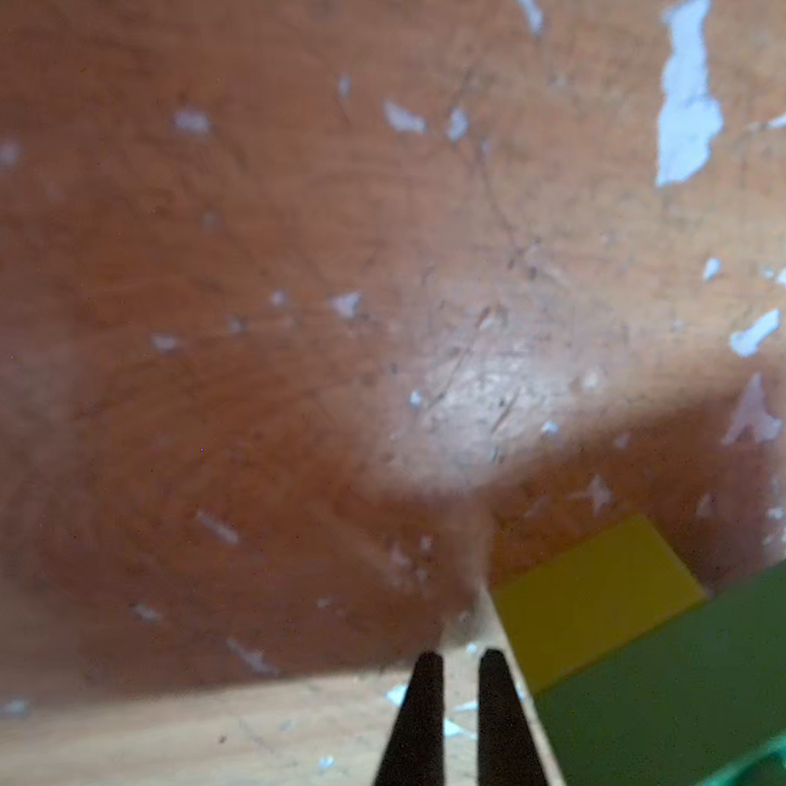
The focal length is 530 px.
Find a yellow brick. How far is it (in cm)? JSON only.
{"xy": [591, 601], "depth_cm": 9.2}
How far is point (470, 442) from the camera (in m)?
0.081
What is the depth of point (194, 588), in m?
0.078
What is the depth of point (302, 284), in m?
0.062
